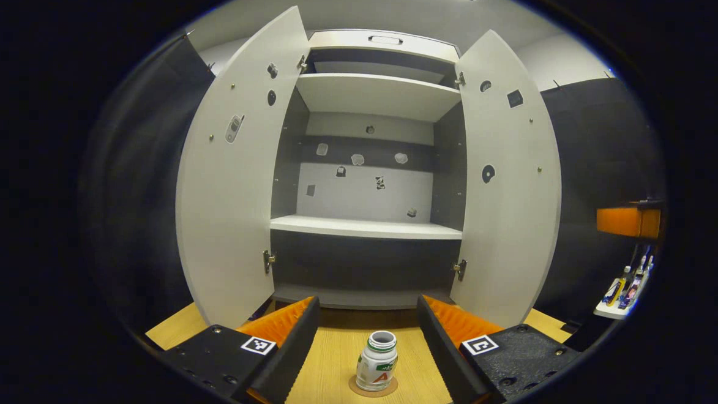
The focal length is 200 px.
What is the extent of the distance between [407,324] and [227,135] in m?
0.667

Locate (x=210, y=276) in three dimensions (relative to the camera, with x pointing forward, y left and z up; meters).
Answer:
(0.195, 0.208, -0.115)

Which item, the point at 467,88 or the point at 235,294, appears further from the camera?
the point at 467,88

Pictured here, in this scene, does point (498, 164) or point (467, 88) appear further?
point (467, 88)

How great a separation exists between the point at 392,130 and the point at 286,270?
2.190 feet

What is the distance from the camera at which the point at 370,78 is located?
43.8 cm

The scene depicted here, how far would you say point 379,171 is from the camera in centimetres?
70.1

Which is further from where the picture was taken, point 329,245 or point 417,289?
point 329,245

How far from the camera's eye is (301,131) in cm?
63.1

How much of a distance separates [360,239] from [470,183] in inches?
15.90

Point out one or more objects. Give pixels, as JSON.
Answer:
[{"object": "cabinet", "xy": [366, 227]}, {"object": "small white bottle", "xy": [377, 368]}]

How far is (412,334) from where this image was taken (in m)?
0.412

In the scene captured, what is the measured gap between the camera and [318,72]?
596mm

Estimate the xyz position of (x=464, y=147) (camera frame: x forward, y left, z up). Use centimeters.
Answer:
(45.3, -28.2, 17.0)

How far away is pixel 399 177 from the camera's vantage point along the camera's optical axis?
2.308 ft

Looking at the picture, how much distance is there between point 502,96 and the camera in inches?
10.30

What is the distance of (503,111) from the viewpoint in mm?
272

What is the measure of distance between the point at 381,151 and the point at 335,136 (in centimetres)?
18.3
